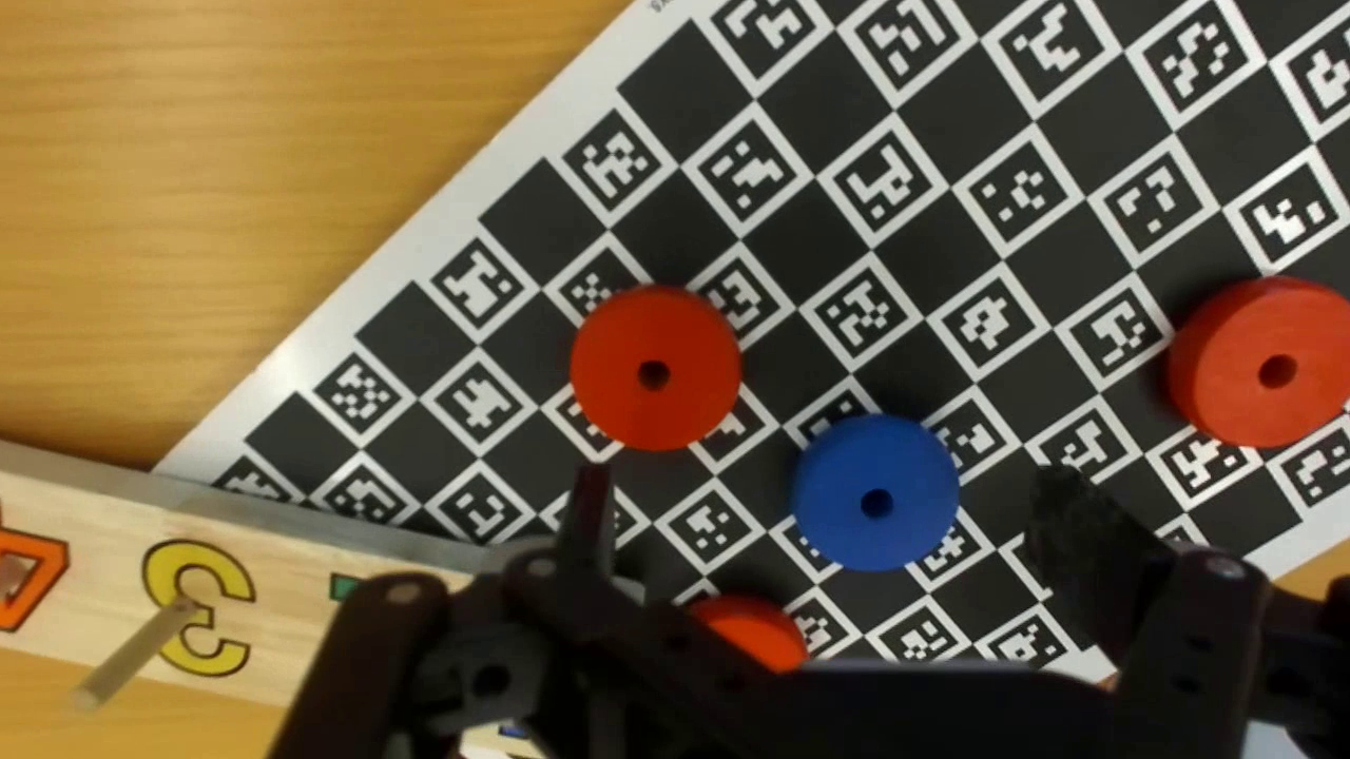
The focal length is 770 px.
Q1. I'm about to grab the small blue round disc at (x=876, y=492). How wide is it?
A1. Best guess: 3.7 cm.

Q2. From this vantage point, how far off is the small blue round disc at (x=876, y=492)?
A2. About 18.0 cm.

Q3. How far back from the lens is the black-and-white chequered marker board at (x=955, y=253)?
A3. Somewhere near 16.5 cm.

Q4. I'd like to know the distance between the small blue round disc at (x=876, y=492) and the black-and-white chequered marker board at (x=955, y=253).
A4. That's roughly 5.7 cm.

